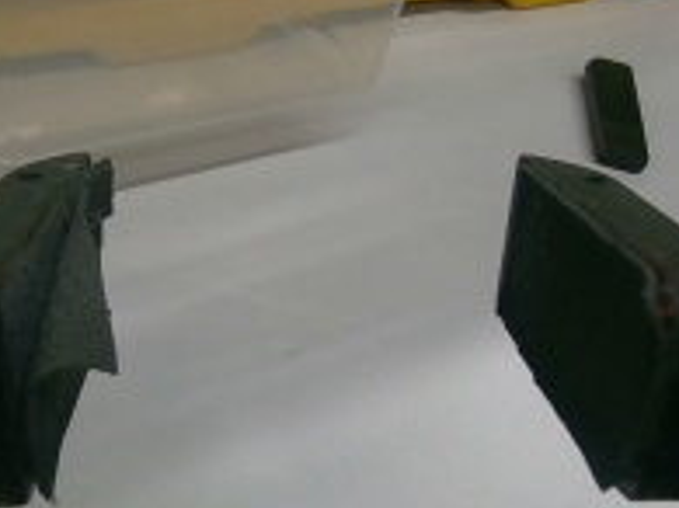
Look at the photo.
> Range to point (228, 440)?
Around 0.162 metres
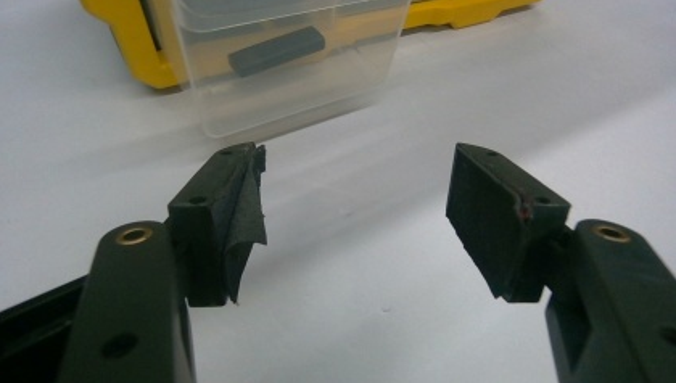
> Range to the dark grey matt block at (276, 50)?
Around 0.160 metres
